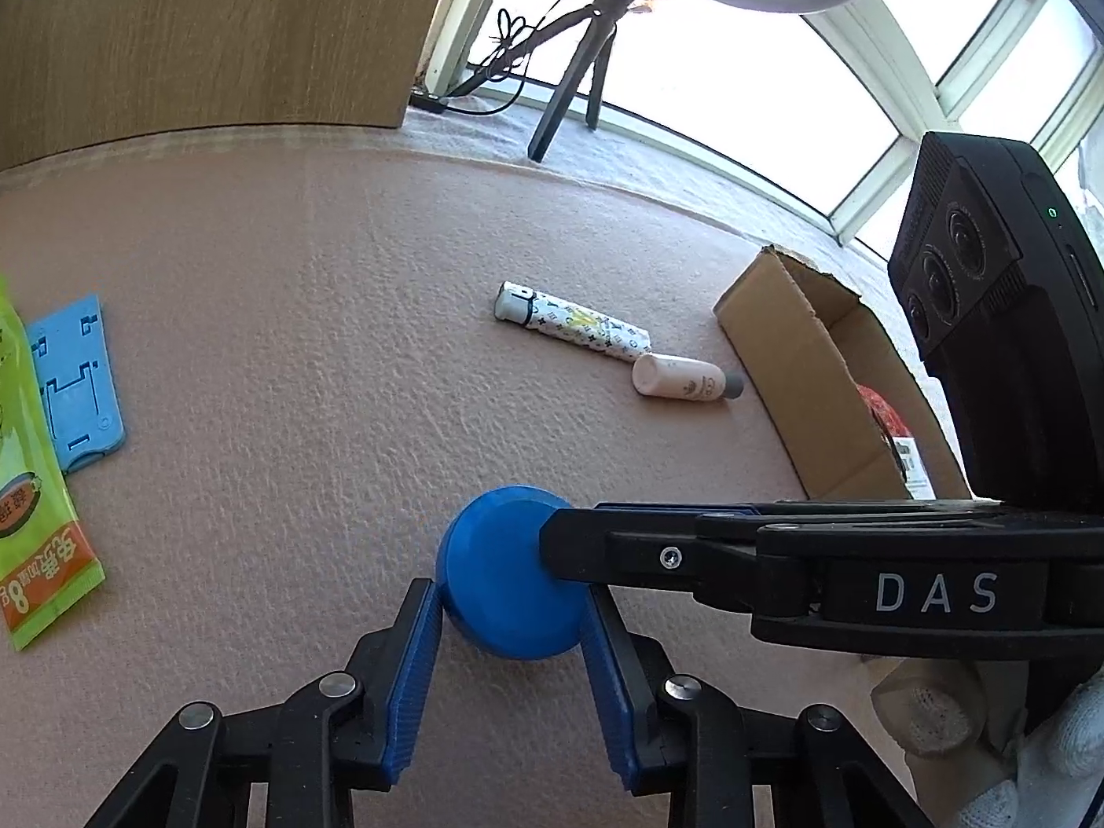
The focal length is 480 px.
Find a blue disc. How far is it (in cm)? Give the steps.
Pixel: (505, 602)
Opposite edges: (492, 490), (528, 659)
Size in the image = sqrt((528 - 492)**2 + (659 - 490)**2) = 173 px
Real size ~ 4.6 cm
Distance from the camera = focal length * real size / size in the image = 480 * 4.6 / 173 = 12.8 cm
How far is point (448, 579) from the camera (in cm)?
12.1
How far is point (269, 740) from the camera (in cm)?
6.5
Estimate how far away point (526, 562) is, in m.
0.124
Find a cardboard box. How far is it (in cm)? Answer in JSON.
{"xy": [802, 332], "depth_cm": 23.9}
